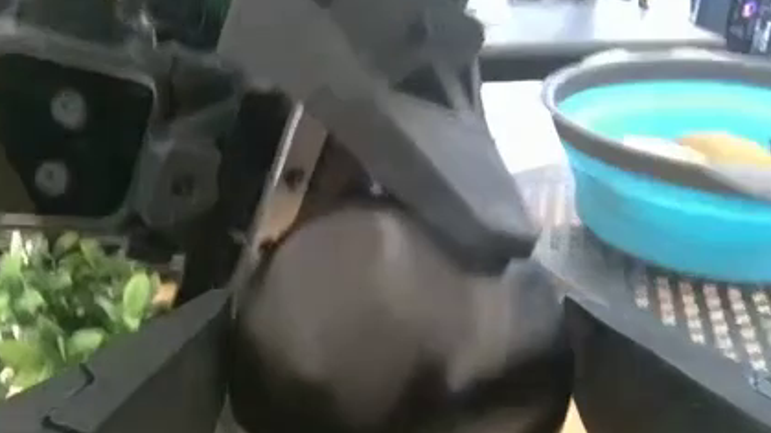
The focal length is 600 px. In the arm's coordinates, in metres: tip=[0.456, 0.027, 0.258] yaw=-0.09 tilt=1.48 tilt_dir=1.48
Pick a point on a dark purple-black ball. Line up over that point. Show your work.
Dark purple-black ball: pixel (398, 360)
Going straight down, the gripper lands at: (411, 314)
Offset right in the picture ~ -0.003 m
Offset up in the picture ~ -0.028 m
Picture right, in the arm's axes = (cos(yaw), sin(yaw)) = (cos(-0.09), sin(-0.09)) = (0.996, -0.090)
Picture up, in the arm's axes = (-sin(yaw), cos(yaw)) = (0.090, 0.996)
Move = offset right * picture right + offset up * picture up = -0.003 * (0.996, -0.090) + (-0.028) * (0.090, 0.996) = (-0.006, -0.028) m
Goal = tip + move = (0.456, 0.027) + (-0.006, -0.028) = (0.450, -0.001) m
Distance to move = sqrt((-0.006)**2 + (-0.028)**2) = 0.029 m
Lined up to begin with (within 0.02 m)? 0.029 >= 0.02, so no
